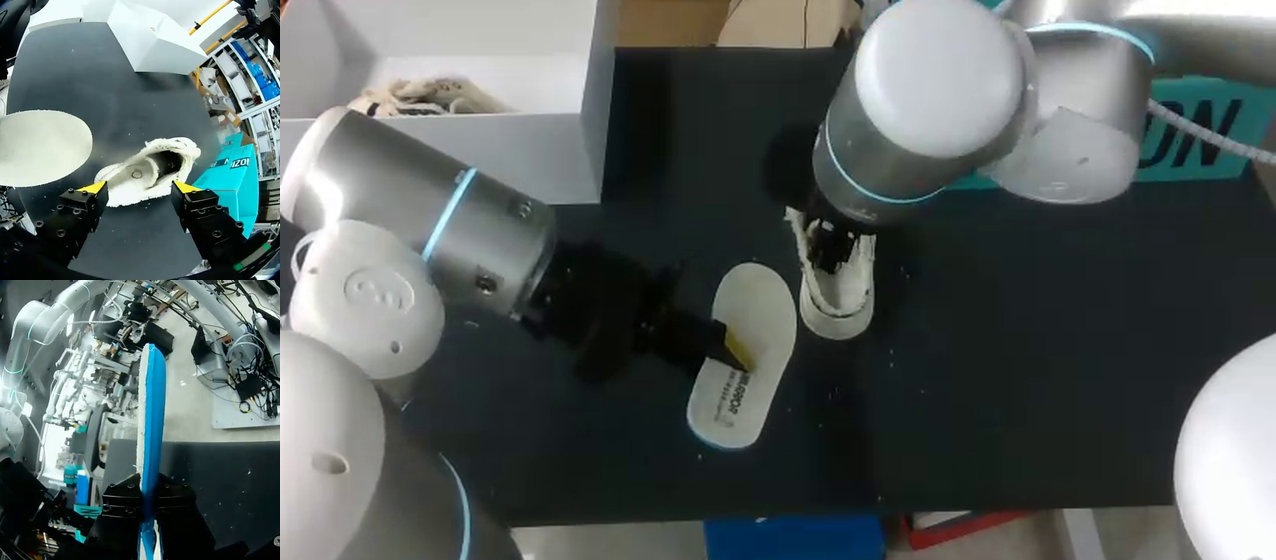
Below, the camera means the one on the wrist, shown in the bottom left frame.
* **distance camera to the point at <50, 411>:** 1.181m
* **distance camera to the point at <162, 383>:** 0.075m
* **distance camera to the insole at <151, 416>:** 0.075m
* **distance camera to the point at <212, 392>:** 0.952m
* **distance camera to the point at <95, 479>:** 1.259m
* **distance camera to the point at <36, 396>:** 3.661m
